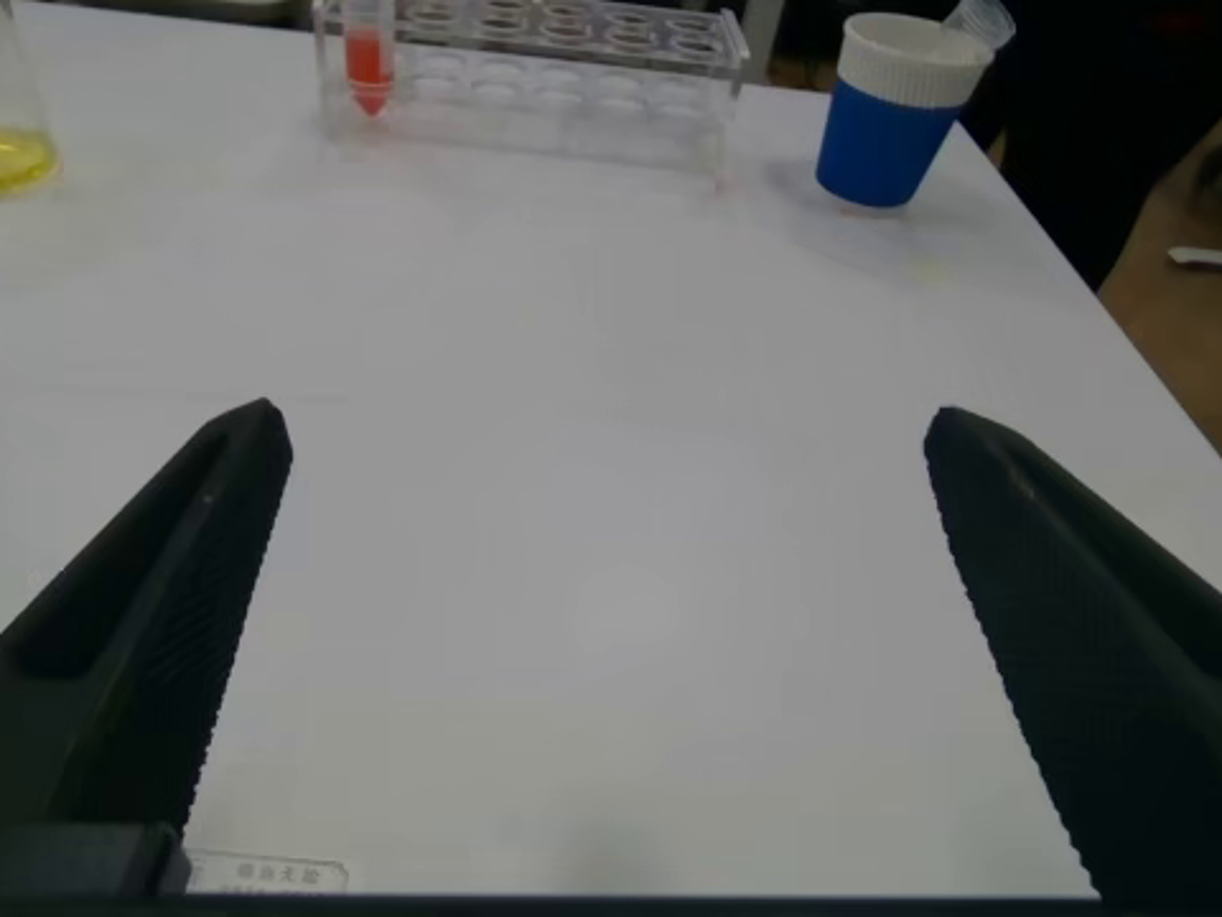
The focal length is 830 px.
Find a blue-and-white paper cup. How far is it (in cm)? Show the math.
Location: (912, 62)
Endpoints: (833, 99), (950, 123)
Apparent size = √((950 - 833)² + (123 - 99)²) = 119 px
Actual size ≈ 6.3 cm
Distance from the camera = focal length × actual size / apparent size = 830 × 6.3 / 119 = 43.9 cm
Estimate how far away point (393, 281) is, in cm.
39.2
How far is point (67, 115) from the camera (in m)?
0.48
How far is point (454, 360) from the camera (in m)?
0.35
